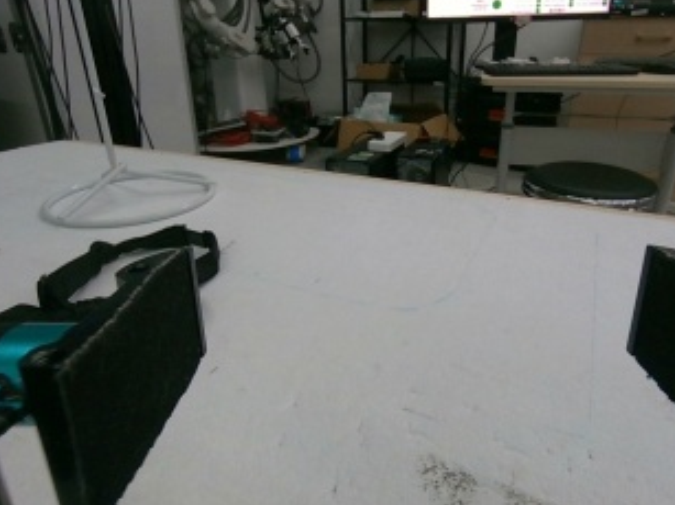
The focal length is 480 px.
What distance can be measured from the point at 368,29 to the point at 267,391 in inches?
139.24

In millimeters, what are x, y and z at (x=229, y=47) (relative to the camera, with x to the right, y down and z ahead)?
(-640, -1234, 2890)

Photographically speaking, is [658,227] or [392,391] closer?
[392,391]

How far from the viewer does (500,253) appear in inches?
11.90

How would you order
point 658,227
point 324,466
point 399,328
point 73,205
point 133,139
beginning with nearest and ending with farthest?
point 324,466, point 399,328, point 658,227, point 73,205, point 133,139

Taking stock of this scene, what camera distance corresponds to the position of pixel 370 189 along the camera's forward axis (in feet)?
1.400

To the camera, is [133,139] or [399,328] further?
[133,139]

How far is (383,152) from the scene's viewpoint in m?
1.757

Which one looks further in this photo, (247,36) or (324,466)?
(247,36)

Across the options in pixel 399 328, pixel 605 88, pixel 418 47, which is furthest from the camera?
pixel 418 47

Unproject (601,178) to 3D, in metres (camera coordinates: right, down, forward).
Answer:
(0.673, -0.188, 1.175)

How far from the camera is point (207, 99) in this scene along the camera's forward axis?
10.150 ft

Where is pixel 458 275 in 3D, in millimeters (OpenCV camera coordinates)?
(72, 14, 279)

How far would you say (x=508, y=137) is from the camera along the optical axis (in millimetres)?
1747

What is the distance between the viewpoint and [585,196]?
42.86 inches

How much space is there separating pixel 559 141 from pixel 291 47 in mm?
2003

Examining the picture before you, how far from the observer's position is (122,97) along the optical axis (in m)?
1.472

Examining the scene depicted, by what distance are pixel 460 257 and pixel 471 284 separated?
3.2cm

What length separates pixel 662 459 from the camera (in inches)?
6.10

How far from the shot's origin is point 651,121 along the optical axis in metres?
2.019

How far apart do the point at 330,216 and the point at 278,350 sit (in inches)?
6.63

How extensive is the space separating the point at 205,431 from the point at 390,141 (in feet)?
5.655

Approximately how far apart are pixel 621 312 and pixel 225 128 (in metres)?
3.101
